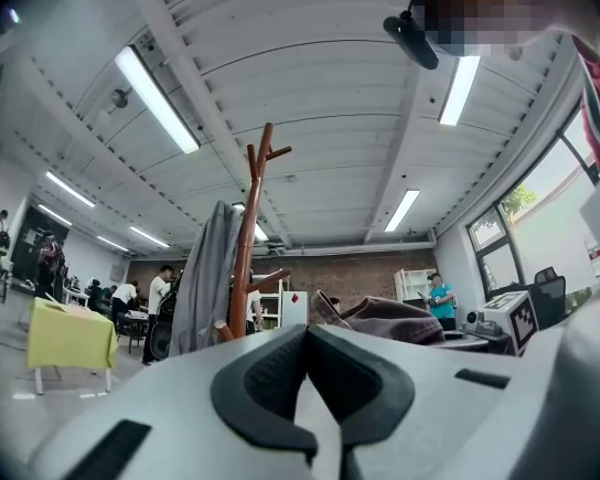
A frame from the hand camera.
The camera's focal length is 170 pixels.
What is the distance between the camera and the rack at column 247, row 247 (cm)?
35.8 centimetres

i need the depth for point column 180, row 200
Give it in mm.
2711 millimetres

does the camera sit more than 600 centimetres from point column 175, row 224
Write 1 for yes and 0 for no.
0

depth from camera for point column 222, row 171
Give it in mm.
2167 millimetres

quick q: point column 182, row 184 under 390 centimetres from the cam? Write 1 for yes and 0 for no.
1

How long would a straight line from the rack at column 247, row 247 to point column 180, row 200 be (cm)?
326.3 centimetres

